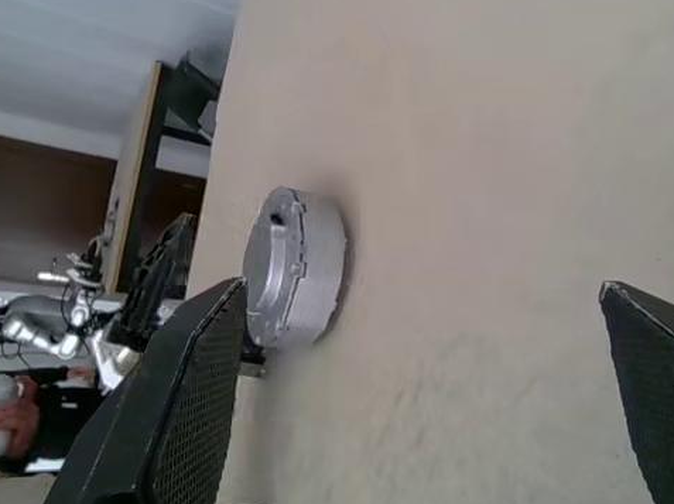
Compare point (524, 418) with point (353, 266): which one is closer to the camera?
Answer: point (524, 418)
i need the depth for point (438, 314)
Use m.
Answer: 0.244 metres
Estimate, in the real 3D scene, the distance from point (438, 314) to point (457, 452). Use m.
Answer: 0.057 metres
From where this photo was taken, how far away is point (311, 244)? Use m.
Answer: 0.322 metres
distance from camera to point (377, 283)? Use m.
Answer: 0.290 metres
Give me the depth of point (457, 452). Use m.
Answer: 0.218 metres
